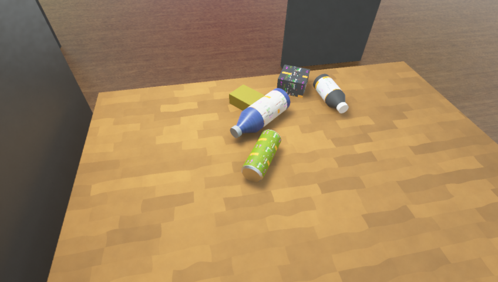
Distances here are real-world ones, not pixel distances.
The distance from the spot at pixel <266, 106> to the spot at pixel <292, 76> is 19 centimetres.
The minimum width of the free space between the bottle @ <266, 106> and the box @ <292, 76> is 6 centimetres.
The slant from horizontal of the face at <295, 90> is 90°.
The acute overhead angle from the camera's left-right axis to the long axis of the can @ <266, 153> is 66°.
